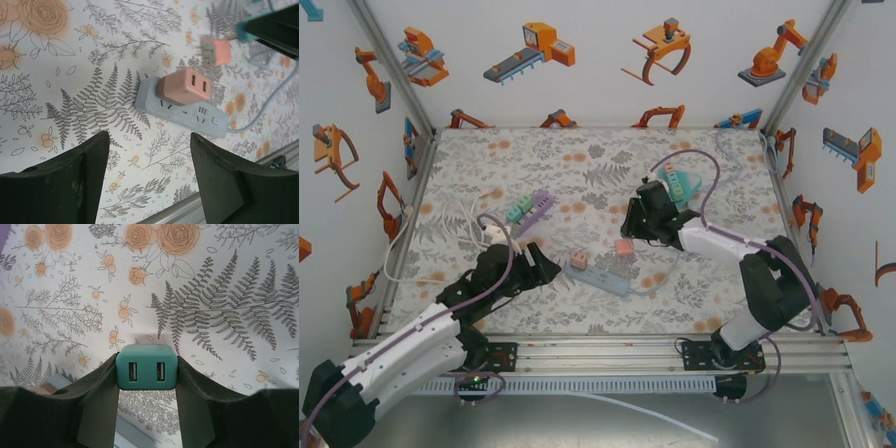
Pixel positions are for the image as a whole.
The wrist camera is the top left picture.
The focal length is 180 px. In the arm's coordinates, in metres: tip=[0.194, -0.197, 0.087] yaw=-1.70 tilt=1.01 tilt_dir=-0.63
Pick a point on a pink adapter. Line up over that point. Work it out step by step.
Pink adapter: pixel (184, 86)
Going straight down, the gripper lands at: (107, 126)
Gap right in the picture: about 0.048 m
Gap up in the picture: about 0.044 m
Picture right, in the arm's axes = (cos(yaw), sin(yaw)) = (cos(-1.70), sin(-1.70)) = (-0.129, -0.992)
Picture up, in the arm's axes = (-sin(yaw), cos(yaw)) = (0.992, -0.129)
Move = gap right * picture right + gap up * picture up = 0.048 * (-0.129, -0.992) + 0.044 * (0.992, -0.129) = (0.037, -0.053) m
New position = tip + move = (0.194, -0.197) + (0.037, -0.053) = (0.231, -0.250) m
Length of the move = sqrt(0.037^2 + (-0.053)^2) = 0.065 m
Lined up before the move (within 0.02 m)? 0.065 >= 0.02, so no
